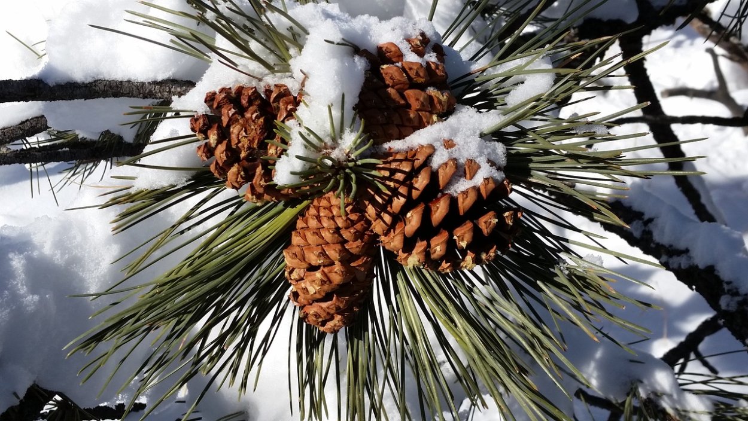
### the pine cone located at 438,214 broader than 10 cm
No.

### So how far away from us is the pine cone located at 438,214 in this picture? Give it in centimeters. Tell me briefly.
The camera is separated from the pine cone located at 438,214 by 38.9 cm.

